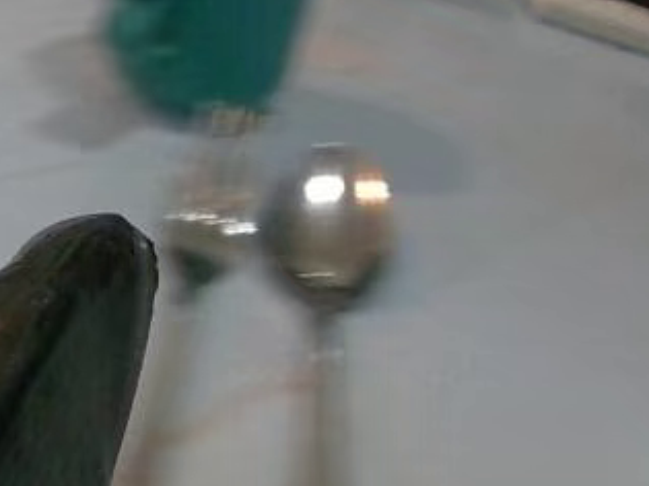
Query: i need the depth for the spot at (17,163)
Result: 27.4 cm
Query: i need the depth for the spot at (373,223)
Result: 26.3 cm
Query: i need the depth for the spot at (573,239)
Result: 34.0 cm
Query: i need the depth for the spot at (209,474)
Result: 19.0 cm
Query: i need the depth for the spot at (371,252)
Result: 25.8 cm
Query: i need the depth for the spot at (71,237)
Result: 8.7 cm
